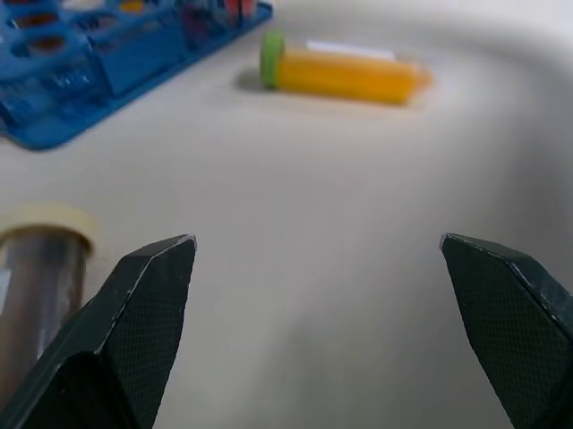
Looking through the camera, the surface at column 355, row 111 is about 9 in away.
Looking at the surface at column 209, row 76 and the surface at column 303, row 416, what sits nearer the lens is the surface at column 303, row 416.
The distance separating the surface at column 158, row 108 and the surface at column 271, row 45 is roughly 3 in.
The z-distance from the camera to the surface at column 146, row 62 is 9 in.
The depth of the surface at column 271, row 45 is 9 in.
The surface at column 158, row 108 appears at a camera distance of 9 in.
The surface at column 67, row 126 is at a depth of 8 in.
